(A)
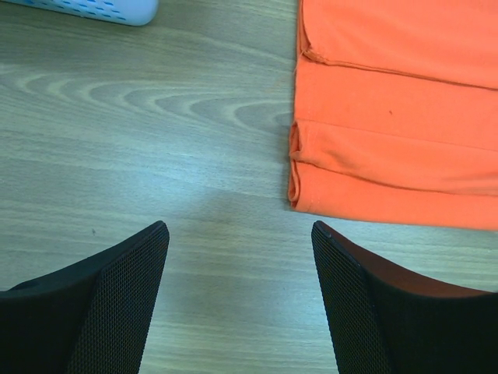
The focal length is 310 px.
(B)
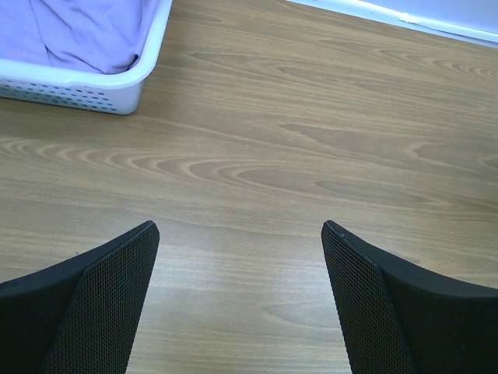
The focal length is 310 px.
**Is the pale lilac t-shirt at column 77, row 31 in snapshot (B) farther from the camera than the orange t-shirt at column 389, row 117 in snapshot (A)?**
yes

